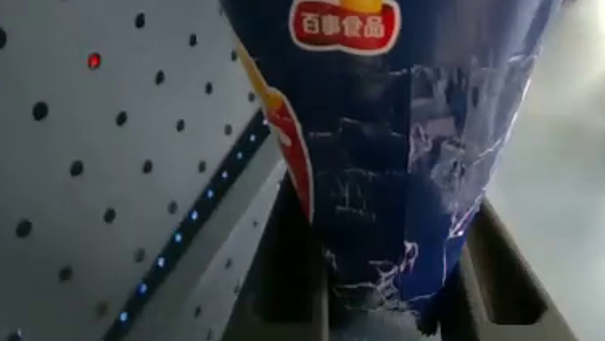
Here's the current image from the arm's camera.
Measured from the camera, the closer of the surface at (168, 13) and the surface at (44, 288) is the surface at (44, 288).
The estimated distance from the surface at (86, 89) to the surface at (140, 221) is 2 inches.
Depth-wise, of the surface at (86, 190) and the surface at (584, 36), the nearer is the surface at (86, 190).
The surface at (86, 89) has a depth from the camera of 7 inches.
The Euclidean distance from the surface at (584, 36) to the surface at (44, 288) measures 17 inches.
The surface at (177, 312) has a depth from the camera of 8 inches.
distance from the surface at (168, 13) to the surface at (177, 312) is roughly 5 inches
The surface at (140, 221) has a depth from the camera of 8 inches.
